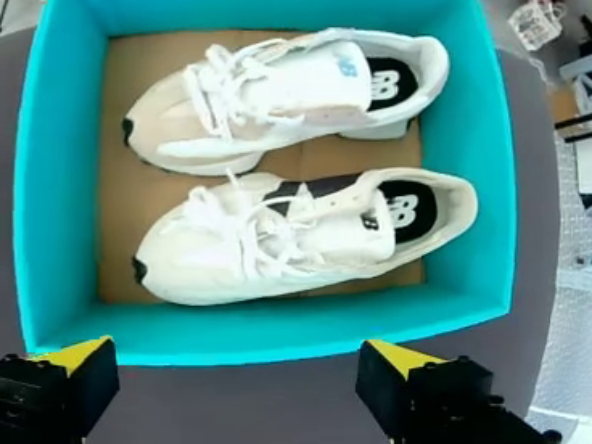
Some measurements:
Give the 3D distance separating the spot at pixel (x=86, y=143) and the shoebox at (x=60, y=179). Measure in centimetres. Format: JSON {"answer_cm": 6.3}
Answer this for the image: the spot at pixel (x=396, y=23) closer to the camera than the shoebox at (x=60, y=179)? Format: JSON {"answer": false}
I need to know: is the spot at pixel (x=272, y=309) over 60 centimeters from the camera? Format: JSON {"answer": false}
Can you tell how far the spot at pixel (x=86, y=143) is from the camera? Measure in centimetres. Format: JSON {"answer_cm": 26.1}
Estimate the camera's range to the spot at pixel (x=21, y=26). Measure in centimetres. Format: JSON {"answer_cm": 87.9}
Along the viewing direction, how far away is the spot at pixel (x=263, y=132)? Measure in centimetres. Format: JSON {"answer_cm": 25.7}
Depth reading at the spot at pixel (x=327, y=57)? Measure in centimetres. Format: JSON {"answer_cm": 24.9}
